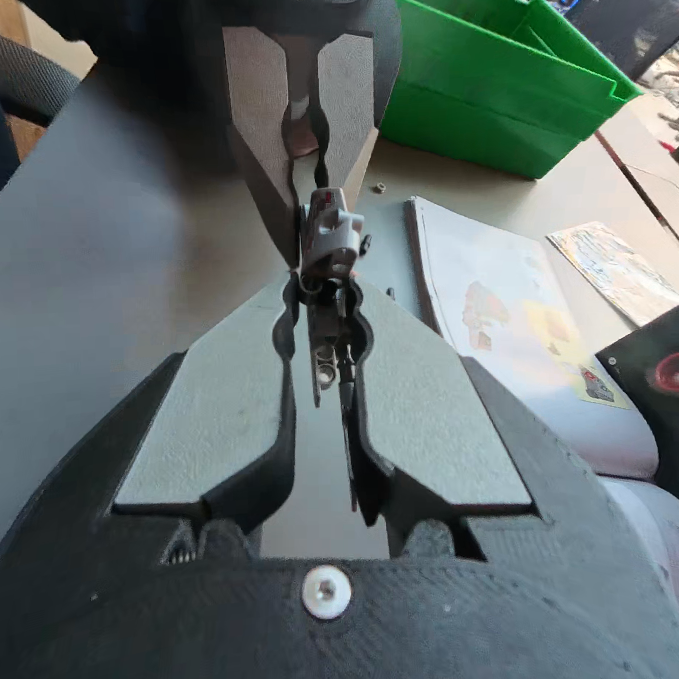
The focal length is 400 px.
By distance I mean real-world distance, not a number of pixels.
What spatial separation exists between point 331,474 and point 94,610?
0.13m

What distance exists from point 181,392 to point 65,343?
0.12 m

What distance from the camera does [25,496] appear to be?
0.443 feet

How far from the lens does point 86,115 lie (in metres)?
0.24

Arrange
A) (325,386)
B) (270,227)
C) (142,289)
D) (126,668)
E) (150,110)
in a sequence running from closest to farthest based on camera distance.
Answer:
(126,668) < (325,386) < (270,227) < (142,289) < (150,110)

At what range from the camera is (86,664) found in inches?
1.77

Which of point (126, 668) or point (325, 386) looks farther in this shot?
point (325, 386)

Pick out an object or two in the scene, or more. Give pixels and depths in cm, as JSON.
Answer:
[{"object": "assembly", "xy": [330, 234], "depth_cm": 11.9}, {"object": "sticker sheet", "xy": [619, 271], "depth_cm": 37.2}, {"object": "green bin", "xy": [493, 78], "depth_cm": 30.7}]

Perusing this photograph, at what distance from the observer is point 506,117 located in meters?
0.34

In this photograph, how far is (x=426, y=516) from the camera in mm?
68

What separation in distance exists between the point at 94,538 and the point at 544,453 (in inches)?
2.94

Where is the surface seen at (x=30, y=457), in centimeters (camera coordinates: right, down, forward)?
(-10.9, 4.1, 14.0)

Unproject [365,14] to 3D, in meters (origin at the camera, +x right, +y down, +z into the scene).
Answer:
(0.011, -0.143, 0.168)

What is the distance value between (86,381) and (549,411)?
0.22 metres

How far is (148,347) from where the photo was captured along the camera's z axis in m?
0.18

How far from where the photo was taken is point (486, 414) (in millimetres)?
83

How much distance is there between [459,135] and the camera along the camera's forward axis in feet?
1.16

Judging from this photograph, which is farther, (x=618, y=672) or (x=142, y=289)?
(x=142, y=289)
